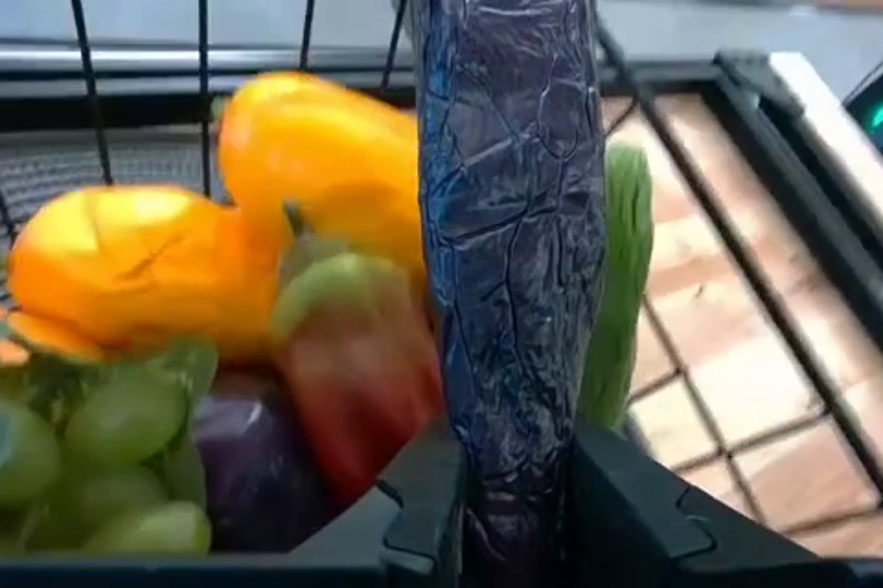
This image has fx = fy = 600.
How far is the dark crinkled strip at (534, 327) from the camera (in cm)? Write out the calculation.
Physical size: about 2.3 cm
Opposite edges: (440, 332), (592, 324)
Apparent size = sqrt((592 - 440)^2 + (332 - 324)^2) = 152 px
Depth = focal length * physical size / apparent size = 600 * 2.3 / 152 = 9.1 cm
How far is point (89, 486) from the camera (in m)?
0.109
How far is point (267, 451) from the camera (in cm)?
14.0
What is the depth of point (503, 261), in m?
0.085
